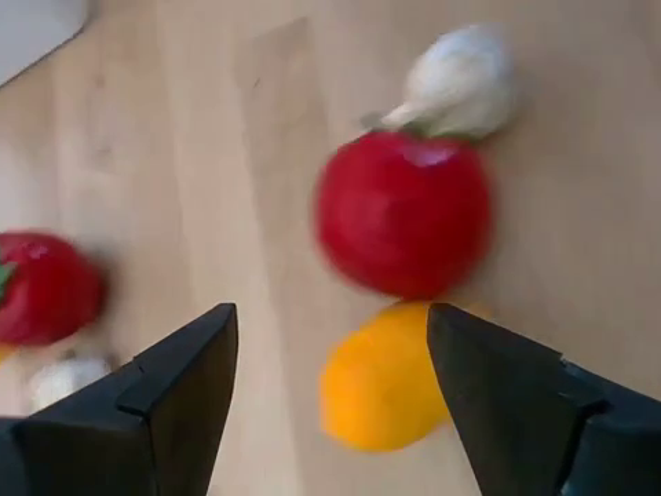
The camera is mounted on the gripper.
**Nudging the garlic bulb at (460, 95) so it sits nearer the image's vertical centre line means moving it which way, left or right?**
Left

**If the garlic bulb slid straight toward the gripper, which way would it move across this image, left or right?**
Left

